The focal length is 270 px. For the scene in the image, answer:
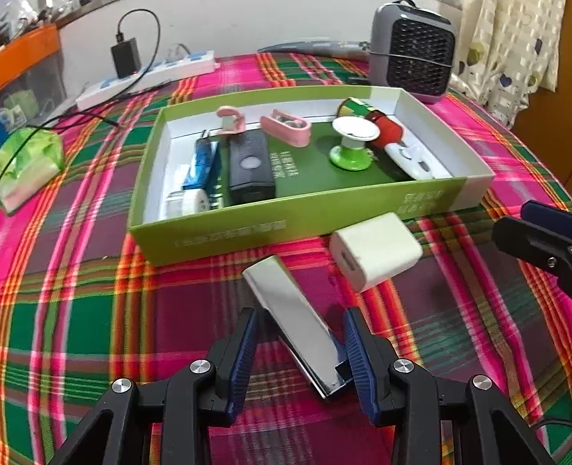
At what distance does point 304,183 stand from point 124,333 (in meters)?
0.15

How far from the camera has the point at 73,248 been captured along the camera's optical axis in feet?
0.50

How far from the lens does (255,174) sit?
157 mm

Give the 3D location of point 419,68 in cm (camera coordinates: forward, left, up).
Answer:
(25.7, -15.9, 20.4)

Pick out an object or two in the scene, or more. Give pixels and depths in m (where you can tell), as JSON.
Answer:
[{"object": "white charger cube", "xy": [375, 250], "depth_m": 0.127}, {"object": "shiny silver flat bar", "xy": [295, 324], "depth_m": 0.117}, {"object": "green tissue pack", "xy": [28, 162]}, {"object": "green box", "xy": [300, 223], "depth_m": 0.142}]

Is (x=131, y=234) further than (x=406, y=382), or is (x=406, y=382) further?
(x=131, y=234)

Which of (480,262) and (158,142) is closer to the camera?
(480,262)

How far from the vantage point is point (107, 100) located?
33.4cm

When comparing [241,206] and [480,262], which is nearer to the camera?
[241,206]

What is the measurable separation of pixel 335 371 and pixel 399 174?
0.500 feet

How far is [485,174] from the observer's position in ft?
0.49

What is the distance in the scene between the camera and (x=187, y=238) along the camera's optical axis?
13.0cm

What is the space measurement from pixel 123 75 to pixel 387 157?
0.43m

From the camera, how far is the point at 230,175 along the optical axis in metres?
0.16

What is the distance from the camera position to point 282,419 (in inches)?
3.76

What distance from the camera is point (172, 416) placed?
54 millimetres

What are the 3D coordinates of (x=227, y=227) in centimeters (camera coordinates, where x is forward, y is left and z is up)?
(13.2, 2.9, 0.2)

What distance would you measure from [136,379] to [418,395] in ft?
0.40
